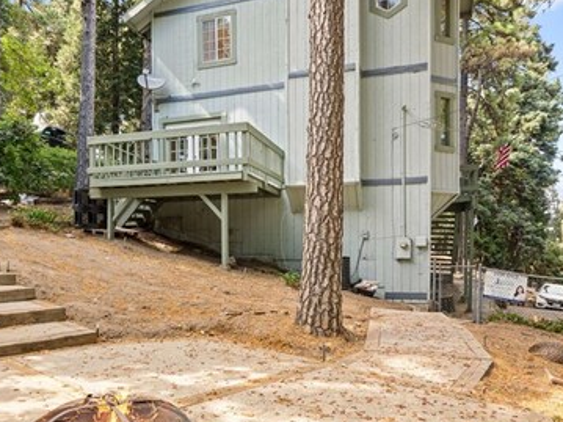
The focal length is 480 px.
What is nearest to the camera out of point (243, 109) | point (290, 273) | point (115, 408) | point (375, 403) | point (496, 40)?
point (115, 408)

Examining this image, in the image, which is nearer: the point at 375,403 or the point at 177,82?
the point at 375,403

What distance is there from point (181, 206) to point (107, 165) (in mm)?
2994

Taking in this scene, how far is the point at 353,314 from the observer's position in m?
8.00

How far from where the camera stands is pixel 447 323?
796cm

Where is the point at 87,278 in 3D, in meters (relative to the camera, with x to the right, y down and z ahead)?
(-3.18, 1.10, 7.52)

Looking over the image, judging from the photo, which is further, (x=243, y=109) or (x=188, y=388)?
(x=243, y=109)

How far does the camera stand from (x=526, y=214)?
25075 mm

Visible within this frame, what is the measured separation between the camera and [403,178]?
11975mm

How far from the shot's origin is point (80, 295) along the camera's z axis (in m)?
6.70

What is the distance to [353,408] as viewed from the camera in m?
3.93

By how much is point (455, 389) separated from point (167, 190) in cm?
757

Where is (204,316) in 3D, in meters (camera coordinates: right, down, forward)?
(-1.10, 1.48, 6.66)

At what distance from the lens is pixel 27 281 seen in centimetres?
668

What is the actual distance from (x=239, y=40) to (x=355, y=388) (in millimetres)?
10839

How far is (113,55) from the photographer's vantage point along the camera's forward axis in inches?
698

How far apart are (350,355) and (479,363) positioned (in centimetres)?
139

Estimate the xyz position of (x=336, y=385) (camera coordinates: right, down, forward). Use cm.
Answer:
(49, 162, 451)

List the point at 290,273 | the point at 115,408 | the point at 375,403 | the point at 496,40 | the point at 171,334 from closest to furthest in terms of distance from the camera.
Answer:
the point at 115,408 < the point at 375,403 < the point at 171,334 < the point at 290,273 < the point at 496,40

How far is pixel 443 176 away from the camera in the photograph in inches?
483

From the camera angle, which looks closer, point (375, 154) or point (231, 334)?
point (231, 334)

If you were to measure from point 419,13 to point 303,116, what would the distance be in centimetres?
356

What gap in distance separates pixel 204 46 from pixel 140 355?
34.5 feet
